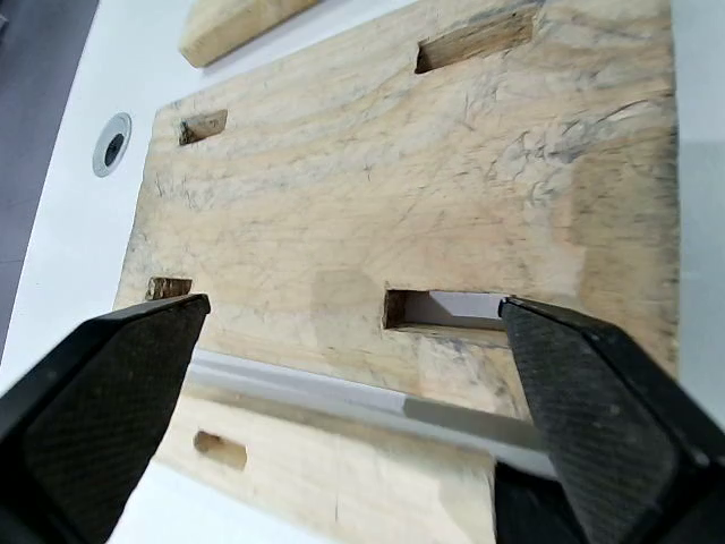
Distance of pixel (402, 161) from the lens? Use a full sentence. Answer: The distance between the lens and pixel (402, 161) is 0.126 m.
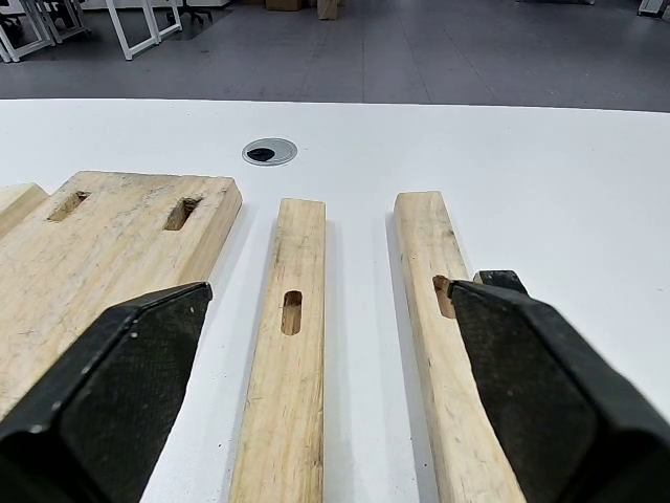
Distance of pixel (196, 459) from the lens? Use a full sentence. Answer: The distance between the lens and pixel (196, 459) is 0.150 m.
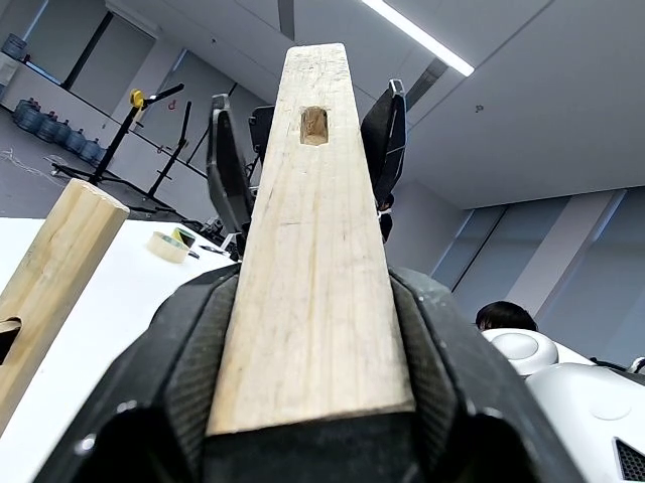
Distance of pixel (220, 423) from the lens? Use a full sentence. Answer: The distance between the lens and pixel (220, 423) is 0.063 m.
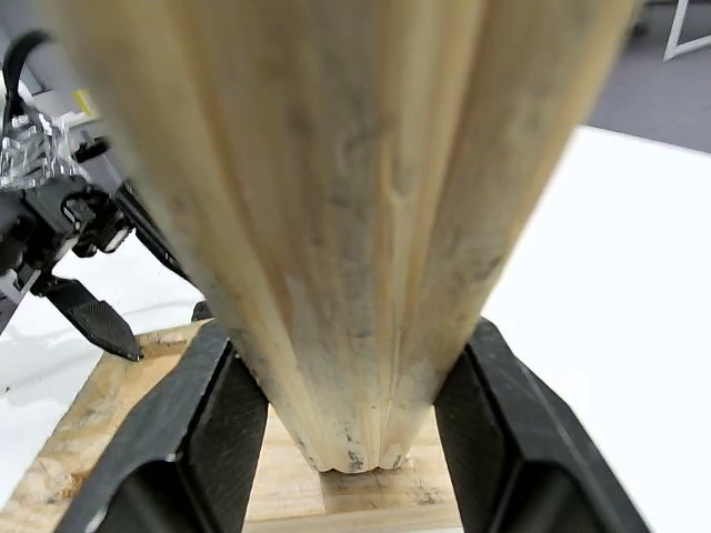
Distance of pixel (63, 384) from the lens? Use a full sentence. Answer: The distance between the lens and pixel (63, 384) is 0.292 m.
